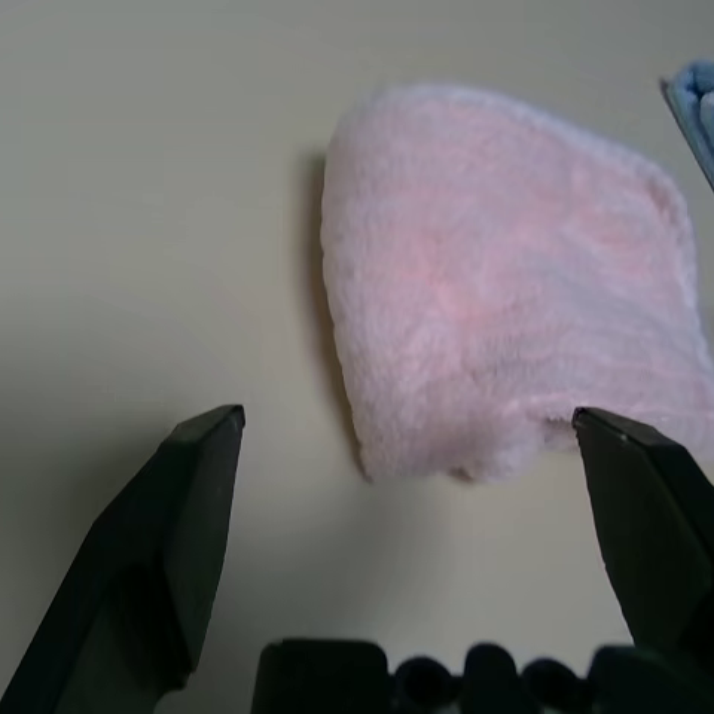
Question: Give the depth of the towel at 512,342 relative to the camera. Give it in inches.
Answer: Roughly 6.9 inches

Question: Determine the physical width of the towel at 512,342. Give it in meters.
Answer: Roughly 0.117 meters

